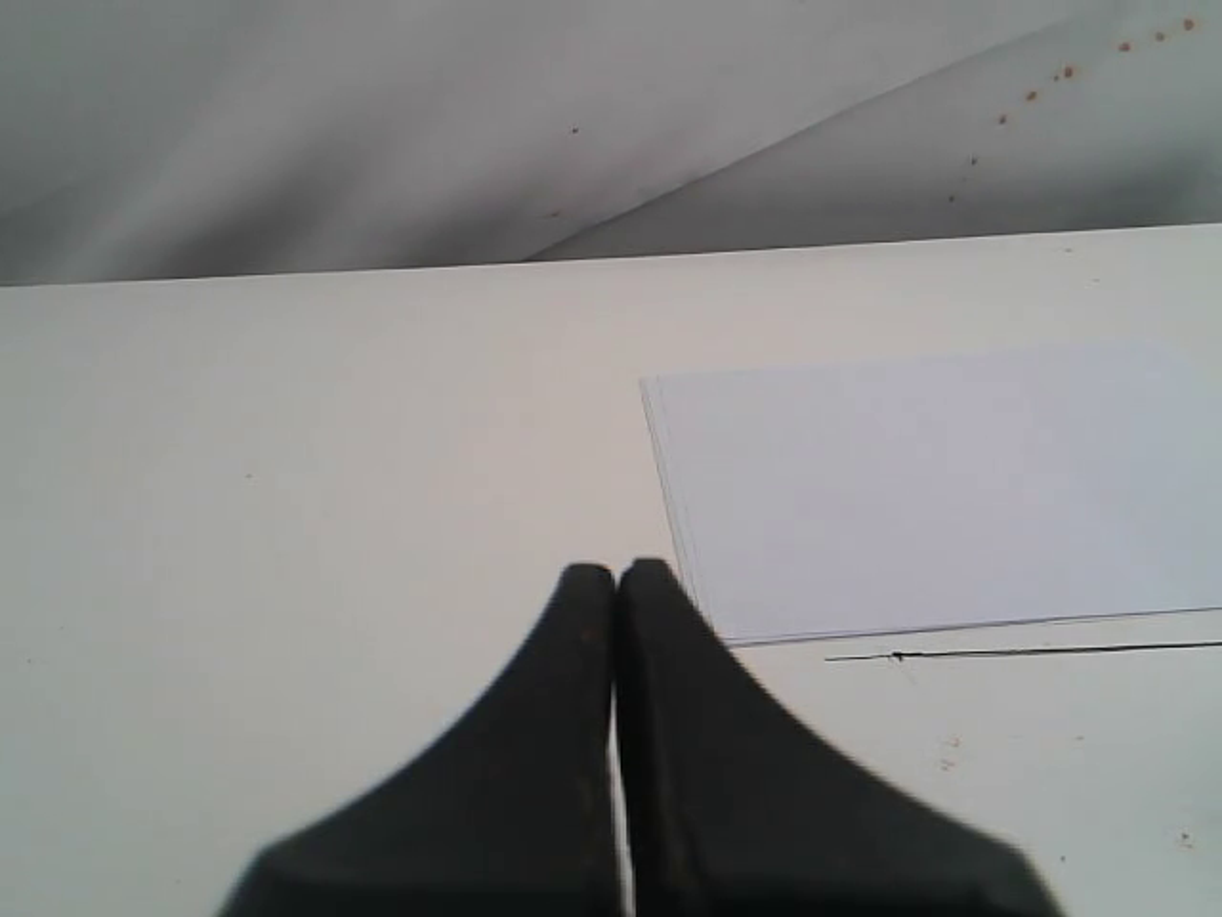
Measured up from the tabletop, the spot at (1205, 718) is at 0.0cm.
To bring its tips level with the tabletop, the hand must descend 18.6cm.
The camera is 27.8cm above the tabletop.
